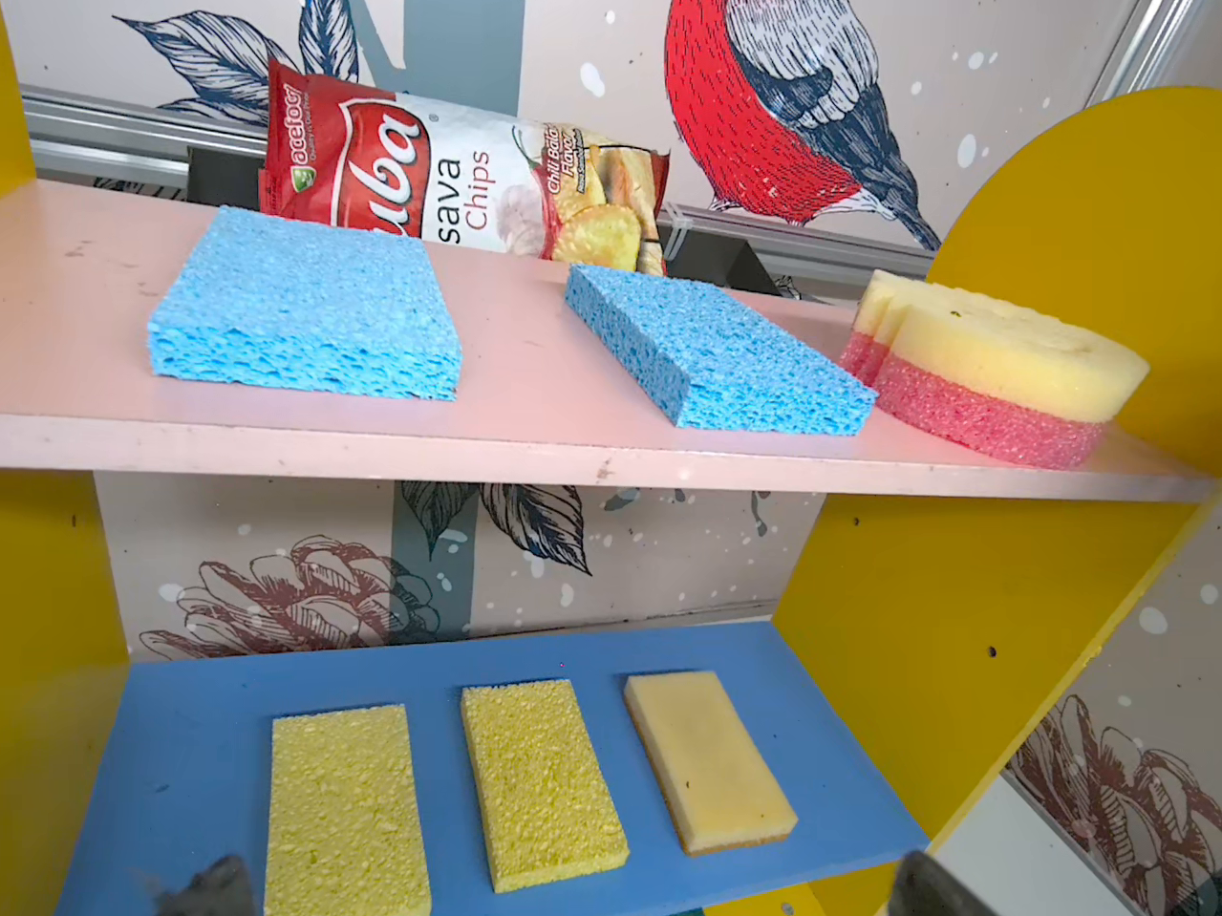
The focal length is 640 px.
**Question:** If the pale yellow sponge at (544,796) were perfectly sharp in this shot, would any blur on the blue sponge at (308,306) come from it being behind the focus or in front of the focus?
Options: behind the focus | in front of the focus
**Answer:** in front of the focus

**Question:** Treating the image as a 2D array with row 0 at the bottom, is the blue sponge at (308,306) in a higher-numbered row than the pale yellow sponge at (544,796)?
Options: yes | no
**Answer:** yes

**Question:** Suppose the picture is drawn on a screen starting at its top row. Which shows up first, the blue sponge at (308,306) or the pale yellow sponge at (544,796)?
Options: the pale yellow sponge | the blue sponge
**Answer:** the blue sponge

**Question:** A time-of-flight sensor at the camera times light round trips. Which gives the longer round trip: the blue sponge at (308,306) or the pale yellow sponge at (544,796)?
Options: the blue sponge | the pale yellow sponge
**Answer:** the pale yellow sponge

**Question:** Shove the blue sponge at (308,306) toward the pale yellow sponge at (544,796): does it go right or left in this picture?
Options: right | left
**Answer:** right

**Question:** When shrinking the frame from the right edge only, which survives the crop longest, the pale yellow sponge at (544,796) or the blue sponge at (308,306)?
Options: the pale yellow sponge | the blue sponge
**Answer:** the blue sponge

